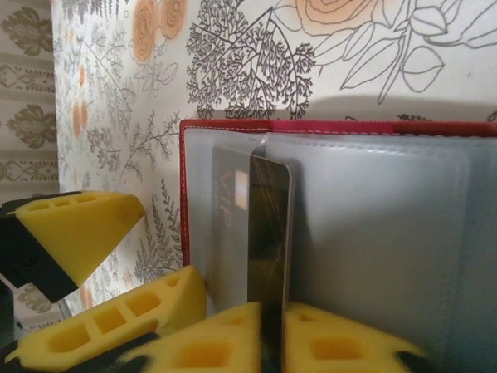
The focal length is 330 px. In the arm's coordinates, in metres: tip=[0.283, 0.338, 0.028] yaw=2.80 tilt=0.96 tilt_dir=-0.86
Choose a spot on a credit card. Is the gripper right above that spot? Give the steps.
Credit card: at (270, 235)
Spot straight below the gripper: (272, 316)
Error right in the image ~ -0.001 m
Error up in the image ~ 0.023 m
Image right, in the arm's axes = (cos(yaw), sin(yaw)) = (cos(2.80), sin(2.80)) = (-0.942, 0.335)
Image up, in the arm's axes = (-sin(yaw), cos(yaw)) = (-0.335, -0.942)
Move = error right * image right + error up * image up = -0.001 * (-0.942, 0.335) + 0.023 * (-0.335, -0.942) = (-0.007, -0.022) m
Goal = tip + move = (0.283, 0.338) + (-0.007, -0.022) = (0.276, 0.316) m
Length of the move = sqrt((-0.007)**2 + (-0.022)**2) = 0.023 m
Lined up (within 0.02 m)? 0.023 >= 0.02, so no
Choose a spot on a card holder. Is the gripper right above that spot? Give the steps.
Card holder: at (373, 243)
Spot straight below the gripper: (272, 316)
Error right in the image ~ 0.029 m
Error up in the image ~ 0.023 m
Image right, in the arm's axes = (cos(yaw), sin(yaw)) = (cos(2.80), sin(2.80)) = (-0.942, 0.335)
Image up, in the arm's axes = (-sin(yaw), cos(yaw)) = (-0.335, -0.942)
Move = error right * image right + error up * image up = 0.029 * (-0.942, 0.335) + 0.023 * (-0.335, -0.942) = (-0.035, -0.012) m
Goal = tip + move = (0.283, 0.338) + (-0.035, -0.012) = (0.248, 0.326) m
Length of the move = sqrt((-0.035)**2 + (-0.012)**2) = 0.037 m
Lined up (within 0.02 m)? 0.037 >= 0.02, so no
